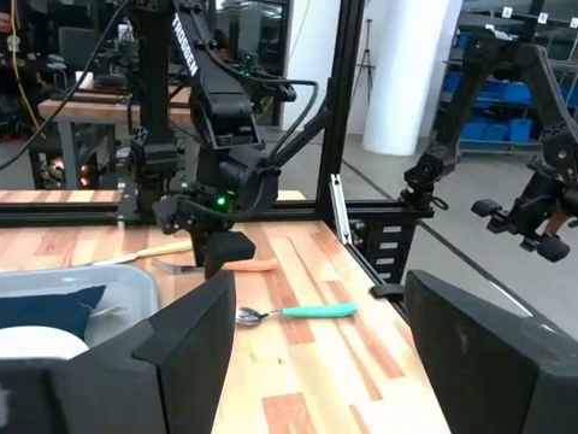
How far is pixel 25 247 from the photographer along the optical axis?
62.5cm

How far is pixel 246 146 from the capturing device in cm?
50.9

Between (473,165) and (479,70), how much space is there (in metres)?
4.596

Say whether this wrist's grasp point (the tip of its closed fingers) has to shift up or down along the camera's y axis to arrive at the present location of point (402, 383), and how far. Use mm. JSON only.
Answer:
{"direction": "down", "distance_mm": 173}

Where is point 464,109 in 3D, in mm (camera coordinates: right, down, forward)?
(351, -216, 780)

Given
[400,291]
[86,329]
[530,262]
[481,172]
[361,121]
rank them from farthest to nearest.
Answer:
[361,121]
[481,172]
[530,262]
[400,291]
[86,329]

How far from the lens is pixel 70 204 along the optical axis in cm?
76.3

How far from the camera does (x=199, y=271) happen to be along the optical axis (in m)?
0.620

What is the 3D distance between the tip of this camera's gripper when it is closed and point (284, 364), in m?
0.379

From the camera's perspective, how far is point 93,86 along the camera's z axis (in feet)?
7.079

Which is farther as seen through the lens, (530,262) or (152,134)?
(530,262)

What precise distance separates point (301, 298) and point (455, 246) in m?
2.398

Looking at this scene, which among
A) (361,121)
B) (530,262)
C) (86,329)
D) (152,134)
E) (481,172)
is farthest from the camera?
(361,121)

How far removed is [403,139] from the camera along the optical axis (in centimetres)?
461.2

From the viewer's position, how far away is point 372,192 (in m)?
3.454

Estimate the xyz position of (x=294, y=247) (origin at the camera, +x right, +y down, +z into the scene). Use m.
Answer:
(0.010, 0.057, 0.732)

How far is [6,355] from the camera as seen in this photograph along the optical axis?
1.118 feet

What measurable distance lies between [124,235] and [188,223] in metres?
0.230

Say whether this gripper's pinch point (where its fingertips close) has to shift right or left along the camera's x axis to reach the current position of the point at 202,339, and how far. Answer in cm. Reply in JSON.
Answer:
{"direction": "left", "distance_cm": 2.7}

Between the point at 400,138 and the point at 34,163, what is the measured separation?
3680 millimetres

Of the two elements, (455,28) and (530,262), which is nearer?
(530,262)

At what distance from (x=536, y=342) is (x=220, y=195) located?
0.465 m

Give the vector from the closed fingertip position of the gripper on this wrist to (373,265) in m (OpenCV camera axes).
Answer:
(0.195, 0.098, 0.837)

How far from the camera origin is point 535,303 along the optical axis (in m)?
2.150

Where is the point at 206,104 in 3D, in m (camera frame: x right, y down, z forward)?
(-0.104, -0.142, 0.492)

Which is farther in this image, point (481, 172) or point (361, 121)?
point (361, 121)

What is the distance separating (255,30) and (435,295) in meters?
4.484
